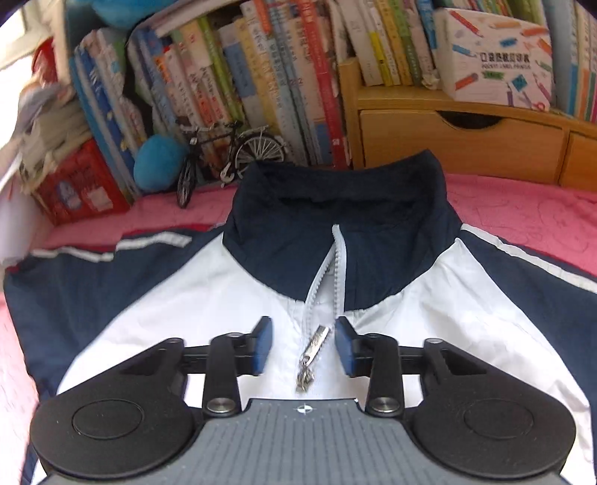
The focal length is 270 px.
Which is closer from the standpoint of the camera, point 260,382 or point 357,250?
point 260,382

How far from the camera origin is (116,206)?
15.18 inches

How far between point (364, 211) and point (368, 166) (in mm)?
76

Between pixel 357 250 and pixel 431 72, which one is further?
pixel 431 72

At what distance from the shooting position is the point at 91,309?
217mm

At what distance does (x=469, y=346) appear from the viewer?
0.420ft

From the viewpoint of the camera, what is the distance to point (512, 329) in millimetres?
123

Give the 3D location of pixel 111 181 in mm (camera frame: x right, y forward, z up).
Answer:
(-304, 355, 119)

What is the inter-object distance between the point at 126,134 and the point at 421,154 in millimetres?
369

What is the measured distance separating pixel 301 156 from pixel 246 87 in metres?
0.116

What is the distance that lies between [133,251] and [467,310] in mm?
293

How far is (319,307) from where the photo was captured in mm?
184

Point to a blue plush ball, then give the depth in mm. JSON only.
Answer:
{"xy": [159, 166], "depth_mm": 309}

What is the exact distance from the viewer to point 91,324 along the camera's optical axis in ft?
0.667

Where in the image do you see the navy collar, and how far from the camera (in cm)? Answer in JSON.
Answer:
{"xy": [335, 193], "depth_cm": 24.6}

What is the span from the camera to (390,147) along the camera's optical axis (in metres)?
0.255

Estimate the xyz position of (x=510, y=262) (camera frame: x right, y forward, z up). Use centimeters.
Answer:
(13.6, 15.0, -0.4)

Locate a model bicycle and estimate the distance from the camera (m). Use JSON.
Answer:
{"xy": [231, 153], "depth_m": 0.322}

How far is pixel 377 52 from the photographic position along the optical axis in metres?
0.242

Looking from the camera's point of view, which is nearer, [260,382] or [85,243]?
[260,382]
